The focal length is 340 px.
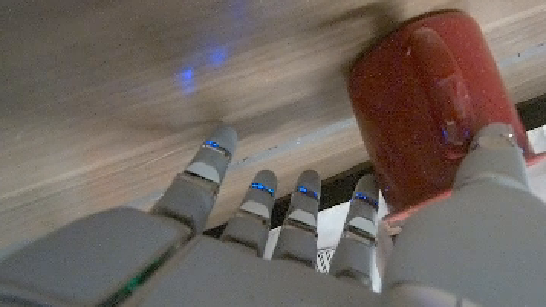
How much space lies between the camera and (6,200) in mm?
211

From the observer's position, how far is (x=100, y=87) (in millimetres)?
143

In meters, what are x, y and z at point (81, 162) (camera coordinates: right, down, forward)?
(-0.092, 0.005, 0.196)

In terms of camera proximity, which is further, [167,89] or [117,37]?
[167,89]

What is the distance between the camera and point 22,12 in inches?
4.13

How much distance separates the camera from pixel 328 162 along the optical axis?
0.38 meters

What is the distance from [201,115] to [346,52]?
7.9 cm

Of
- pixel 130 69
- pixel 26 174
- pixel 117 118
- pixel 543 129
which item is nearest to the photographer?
pixel 130 69

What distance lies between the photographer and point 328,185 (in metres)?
0.49

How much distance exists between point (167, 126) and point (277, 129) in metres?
0.07

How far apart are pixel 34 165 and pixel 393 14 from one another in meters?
0.18

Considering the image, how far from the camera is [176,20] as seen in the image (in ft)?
0.40

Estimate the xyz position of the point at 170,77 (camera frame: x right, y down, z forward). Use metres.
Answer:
(-0.038, -0.027, 0.148)

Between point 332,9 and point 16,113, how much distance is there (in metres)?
0.12

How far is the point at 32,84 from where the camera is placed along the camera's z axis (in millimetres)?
132

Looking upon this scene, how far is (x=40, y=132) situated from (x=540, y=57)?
36.5 cm

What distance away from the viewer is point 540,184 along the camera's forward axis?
0.41 m

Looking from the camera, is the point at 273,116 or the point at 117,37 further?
the point at 273,116

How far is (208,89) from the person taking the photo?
0.541 feet

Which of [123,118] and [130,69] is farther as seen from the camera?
[123,118]

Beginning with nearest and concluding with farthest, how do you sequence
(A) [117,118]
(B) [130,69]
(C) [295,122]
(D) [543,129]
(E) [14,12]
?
(E) [14,12] < (B) [130,69] < (A) [117,118] < (C) [295,122] < (D) [543,129]

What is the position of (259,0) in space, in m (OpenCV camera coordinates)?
(-0.003, -0.047, 0.121)
